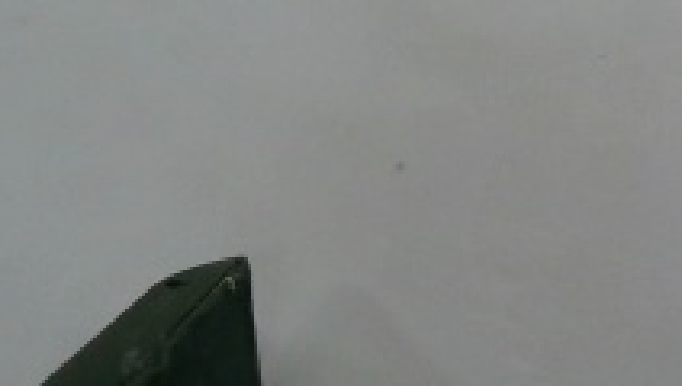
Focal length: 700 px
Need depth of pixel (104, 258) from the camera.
0.123 metres
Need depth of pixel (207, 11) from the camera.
0.151 metres
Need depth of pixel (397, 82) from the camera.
0.134 metres
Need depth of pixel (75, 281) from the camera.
0.122 metres
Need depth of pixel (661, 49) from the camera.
0.128 metres
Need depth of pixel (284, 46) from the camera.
0.142 metres
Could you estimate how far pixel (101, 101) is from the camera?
0.142 metres
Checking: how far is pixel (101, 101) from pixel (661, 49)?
0.106 metres
